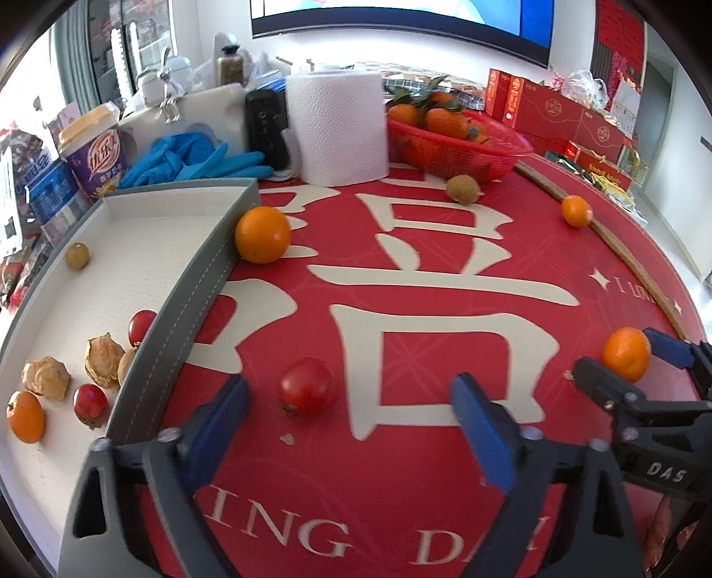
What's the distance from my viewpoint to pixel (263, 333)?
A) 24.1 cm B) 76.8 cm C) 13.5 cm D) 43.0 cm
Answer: C
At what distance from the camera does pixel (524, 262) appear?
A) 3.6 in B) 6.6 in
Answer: B
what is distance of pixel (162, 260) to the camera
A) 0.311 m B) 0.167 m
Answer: B
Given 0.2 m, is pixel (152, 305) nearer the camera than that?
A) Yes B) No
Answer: A
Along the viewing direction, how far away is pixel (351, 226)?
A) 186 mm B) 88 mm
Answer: A
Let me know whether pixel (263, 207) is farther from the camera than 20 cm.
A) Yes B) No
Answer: B
